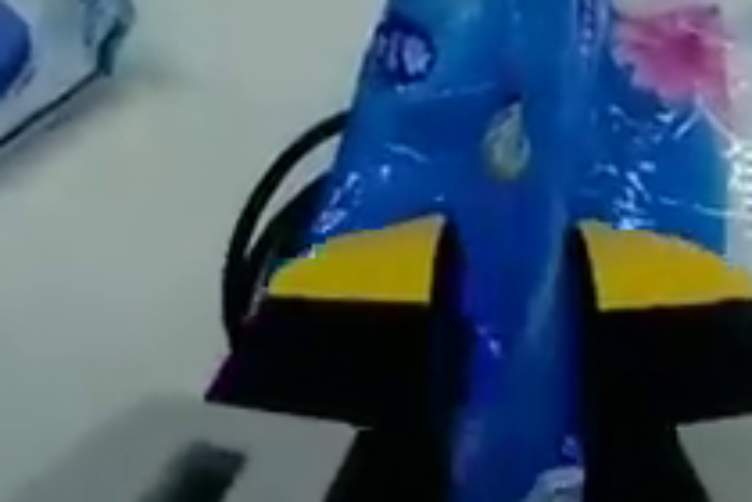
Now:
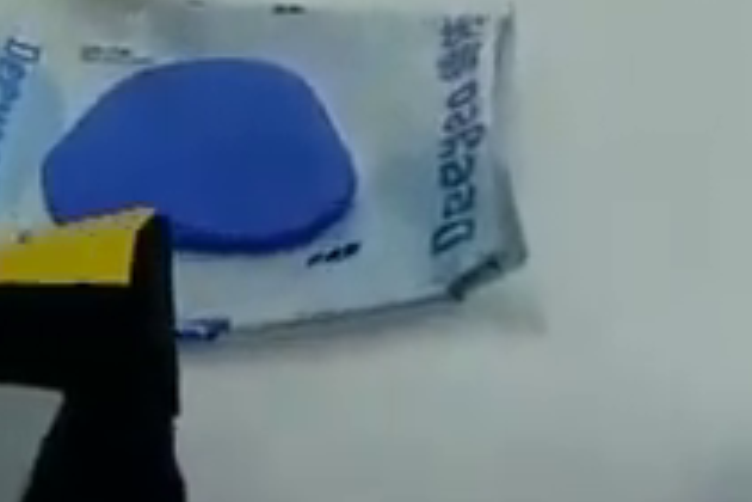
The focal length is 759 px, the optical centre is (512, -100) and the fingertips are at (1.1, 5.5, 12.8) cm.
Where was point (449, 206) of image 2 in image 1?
[88, 10]
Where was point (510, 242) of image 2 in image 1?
[124, 8]
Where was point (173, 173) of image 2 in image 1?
out of view
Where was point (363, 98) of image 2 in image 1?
out of view
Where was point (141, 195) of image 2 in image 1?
out of view
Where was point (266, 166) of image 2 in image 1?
out of view
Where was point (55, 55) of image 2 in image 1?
out of view
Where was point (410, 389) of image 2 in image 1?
[101, 148]
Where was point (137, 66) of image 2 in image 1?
out of view
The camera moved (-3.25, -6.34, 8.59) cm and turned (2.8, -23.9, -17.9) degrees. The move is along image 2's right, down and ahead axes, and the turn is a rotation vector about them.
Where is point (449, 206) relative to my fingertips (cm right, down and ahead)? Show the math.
Same point in image 1: (88, 10)
Lens distortion: too large to triangulate
Estimated depth ≈ 19.5 cm
Right of the camera ≈ -1.7 cm
Down from the camera ≈ 8.3 cm
Offset = (right, down, depth) - fingertips = (-1.7, 8.3, 19.5) - (1.1, 5.5, 12.8) = (-2.8, 2.8, 6.7) cm
Between the fingers? no
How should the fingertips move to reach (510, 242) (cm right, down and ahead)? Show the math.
Same point in image 1: (124, 8)
Lens distortion: too large to triangulate
Estimated depth ≈ 17.4 cm
Right of the camera ≈ -0.1 cm
Down from the camera ≈ 8.4 cm
Offset = (right, down, depth) - fingertips = (-0.1, 8.4, 17.4) - (1.1, 5.5, 12.8) = (-1.2, 2.9, 4.6) cm
Between the fingers? no
